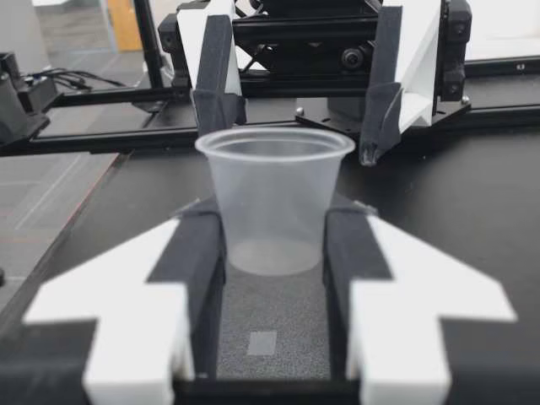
- Camera-to-spot at pixel <510, 29> range?
- Approx. 34.0 in
- For this image, determine the depth of the spot at pixel <116, 91>.
- Approx. 33.1 in
- Find the distance between the spot at pixel <303, 285> and the camera.
- Approx. 16.4 in
- Check which of the spot at pixel <229, 341> and the spot at pixel <483, 156> is farther from the camera.
- The spot at pixel <483, 156>
- Find the depth of the spot at pixel <287, 343>.
- Approx. 14.4 in
- Checking: how far is the spot at pixel <153, 27> from my camera right now?
- Approx. 31.1 in
